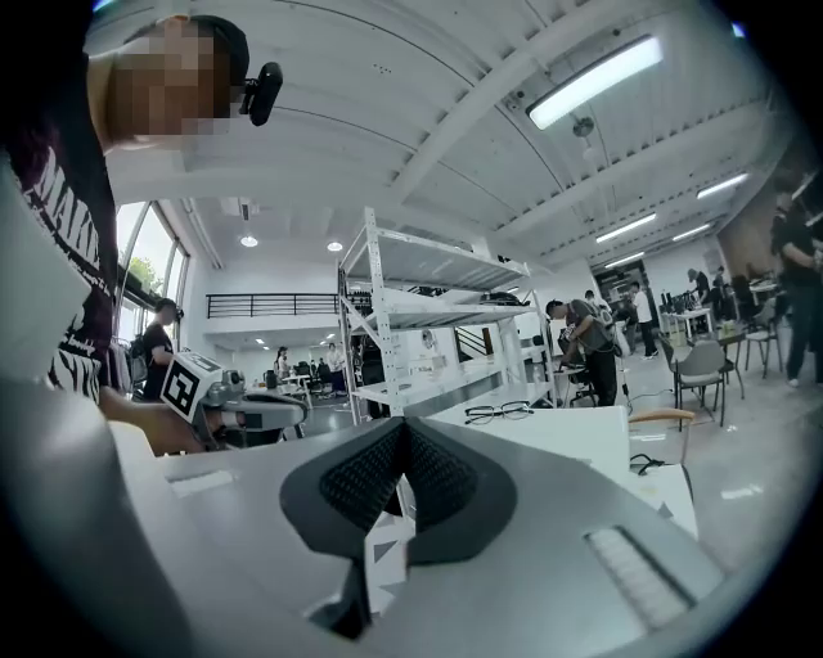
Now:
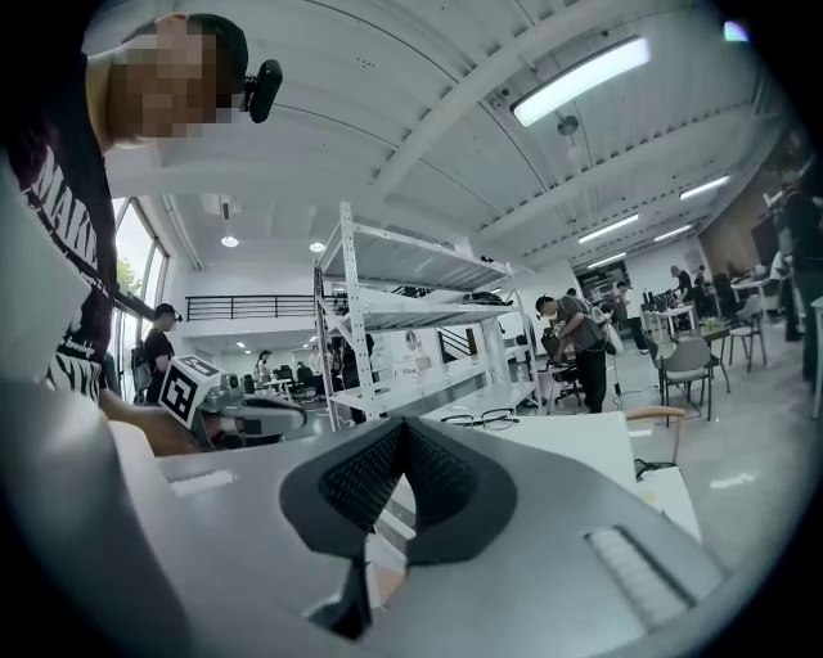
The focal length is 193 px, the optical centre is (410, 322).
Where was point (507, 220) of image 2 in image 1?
[524, 220]
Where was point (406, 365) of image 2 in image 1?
[422, 363]
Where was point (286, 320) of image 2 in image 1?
[304, 318]
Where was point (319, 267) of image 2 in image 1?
[342, 269]
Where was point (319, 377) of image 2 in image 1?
[338, 373]
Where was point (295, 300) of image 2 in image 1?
[313, 298]
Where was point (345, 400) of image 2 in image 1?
[368, 395]
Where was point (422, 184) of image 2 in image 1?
[439, 186]
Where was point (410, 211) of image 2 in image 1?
[428, 212]
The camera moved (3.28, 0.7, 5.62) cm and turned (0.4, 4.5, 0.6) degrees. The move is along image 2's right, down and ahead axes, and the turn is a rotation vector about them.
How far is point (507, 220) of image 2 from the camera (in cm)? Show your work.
Same point in image 1: (524, 220)
Lens distortion: too large to triangulate
Depth by eye ≈ 261.8 cm
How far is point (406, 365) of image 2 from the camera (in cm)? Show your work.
Same point in image 1: (422, 363)
Lens distortion: small
Corrected for the turn = (422, 363) rotated by (-0.4, -4.5, -0.6) degrees = (407, 364)
Disparity in x = 407 - 406 = 1 px, too small to triangulate
Depth by eye ≈ 483.3 cm
